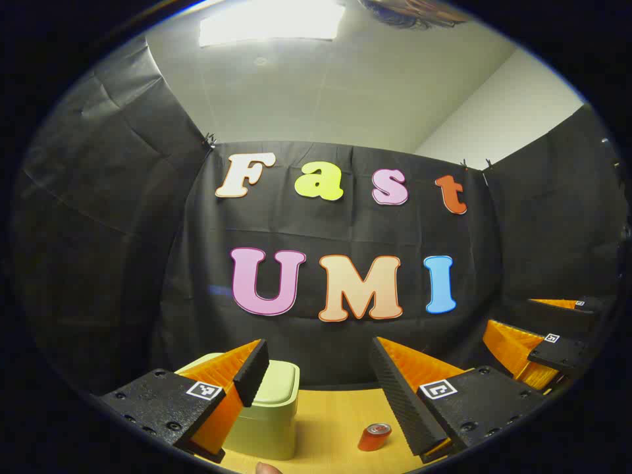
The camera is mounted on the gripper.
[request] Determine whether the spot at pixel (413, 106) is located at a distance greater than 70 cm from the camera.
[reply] Yes
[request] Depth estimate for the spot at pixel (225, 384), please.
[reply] 7.4 cm
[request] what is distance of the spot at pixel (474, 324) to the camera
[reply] 66.8 cm
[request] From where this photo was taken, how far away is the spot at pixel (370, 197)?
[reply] 90.6 cm
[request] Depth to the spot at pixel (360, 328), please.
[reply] 69.9 cm
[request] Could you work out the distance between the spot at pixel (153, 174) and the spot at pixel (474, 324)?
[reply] 157.2 cm
